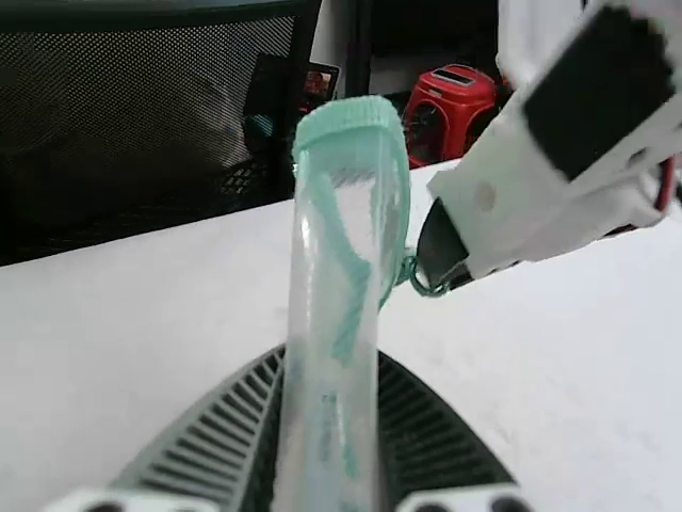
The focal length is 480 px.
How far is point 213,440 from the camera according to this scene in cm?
10.5

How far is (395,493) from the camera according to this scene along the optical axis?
99mm

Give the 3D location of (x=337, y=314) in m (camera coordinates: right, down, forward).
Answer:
(0.002, 0.018, 0.136)

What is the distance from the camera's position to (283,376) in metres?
0.14

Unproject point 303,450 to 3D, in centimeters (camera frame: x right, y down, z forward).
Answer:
(-0.7, 5.4, 13.0)

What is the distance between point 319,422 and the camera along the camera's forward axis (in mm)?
129

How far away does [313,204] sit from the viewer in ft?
0.48

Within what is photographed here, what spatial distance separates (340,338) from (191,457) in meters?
0.05

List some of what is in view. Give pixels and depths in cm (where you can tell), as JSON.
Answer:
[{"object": "black mesh chair", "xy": [129, 96]}, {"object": "pouch", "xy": [339, 277], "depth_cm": 13.9}]

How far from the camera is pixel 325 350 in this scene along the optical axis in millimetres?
133

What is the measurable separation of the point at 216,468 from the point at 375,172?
3.42 inches

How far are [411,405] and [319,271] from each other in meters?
0.04

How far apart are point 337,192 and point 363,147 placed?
0.050ft

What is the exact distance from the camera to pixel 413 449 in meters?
0.11

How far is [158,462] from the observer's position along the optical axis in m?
0.10
